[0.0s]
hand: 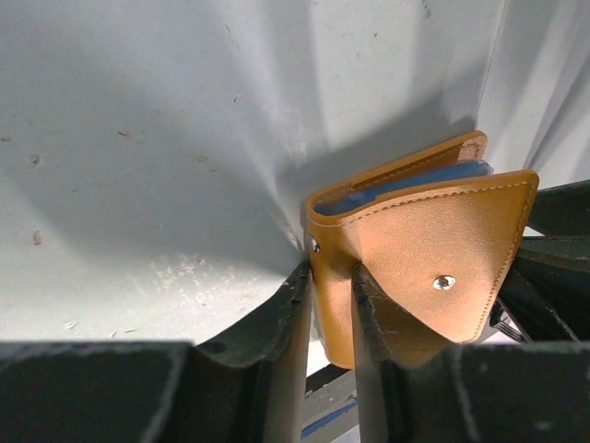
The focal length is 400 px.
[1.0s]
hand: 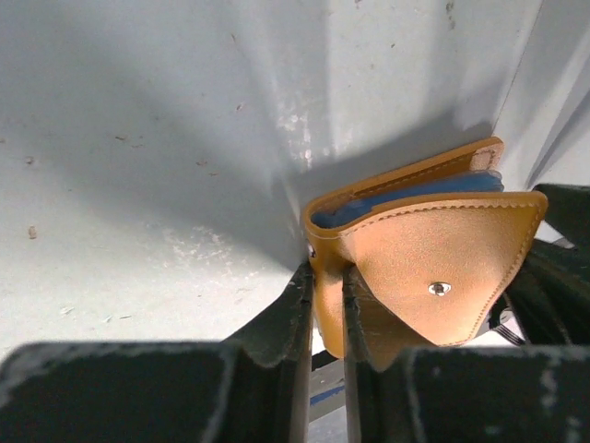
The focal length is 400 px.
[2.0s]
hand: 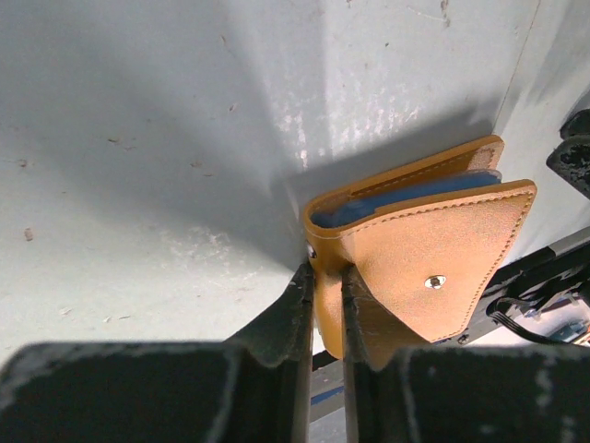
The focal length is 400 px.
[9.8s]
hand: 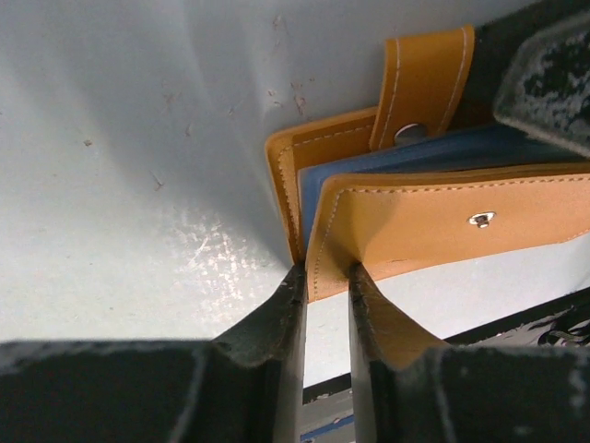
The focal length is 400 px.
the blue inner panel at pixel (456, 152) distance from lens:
10.6 centimeters.
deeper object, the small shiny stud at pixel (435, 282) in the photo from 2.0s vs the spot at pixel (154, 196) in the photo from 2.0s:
The small shiny stud at pixel (435, 282) in the photo from 2.0s.
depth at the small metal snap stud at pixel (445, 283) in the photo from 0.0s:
15.3 centimeters.
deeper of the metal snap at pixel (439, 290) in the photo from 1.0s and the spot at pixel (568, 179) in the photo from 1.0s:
The spot at pixel (568, 179) in the photo from 1.0s.
